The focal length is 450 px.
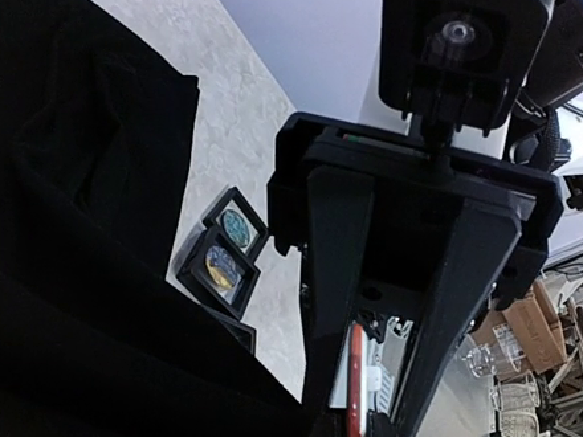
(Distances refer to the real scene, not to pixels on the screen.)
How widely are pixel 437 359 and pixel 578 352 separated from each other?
166.06 inches

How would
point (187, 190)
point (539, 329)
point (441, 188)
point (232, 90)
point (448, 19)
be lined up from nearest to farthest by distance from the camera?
point (448, 19), point (441, 188), point (187, 190), point (232, 90), point (539, 329)

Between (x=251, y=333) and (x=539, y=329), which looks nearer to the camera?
(x=251, y=333)

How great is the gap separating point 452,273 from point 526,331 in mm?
926

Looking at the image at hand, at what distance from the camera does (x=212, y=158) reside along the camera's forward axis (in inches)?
20.00

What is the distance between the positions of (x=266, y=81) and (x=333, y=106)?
0.13 metres

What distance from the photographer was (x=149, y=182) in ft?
1.30

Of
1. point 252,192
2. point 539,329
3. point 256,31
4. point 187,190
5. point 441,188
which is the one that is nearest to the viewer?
point 441,188

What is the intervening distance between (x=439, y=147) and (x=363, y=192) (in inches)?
1.52

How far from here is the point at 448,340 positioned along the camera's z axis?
120mm

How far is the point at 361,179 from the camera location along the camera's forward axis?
148mm

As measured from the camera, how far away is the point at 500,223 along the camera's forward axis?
13.4cm

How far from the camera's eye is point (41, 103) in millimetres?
334

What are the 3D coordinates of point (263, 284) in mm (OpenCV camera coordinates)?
(-31, 70, 491)

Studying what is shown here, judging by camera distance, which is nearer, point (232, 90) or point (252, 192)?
point (252, 192)

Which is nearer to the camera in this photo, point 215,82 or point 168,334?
point 168,334

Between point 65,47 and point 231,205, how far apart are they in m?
0.24

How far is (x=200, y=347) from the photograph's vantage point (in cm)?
30.0

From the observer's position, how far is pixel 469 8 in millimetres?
89

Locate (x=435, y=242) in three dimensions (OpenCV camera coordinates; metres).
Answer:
(0.049, 0.009, 0.154)

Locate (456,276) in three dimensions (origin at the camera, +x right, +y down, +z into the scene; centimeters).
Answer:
(4.7, 1.7, 12.7)

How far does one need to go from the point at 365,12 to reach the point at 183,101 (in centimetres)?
35.1

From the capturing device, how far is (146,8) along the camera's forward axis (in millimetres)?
502
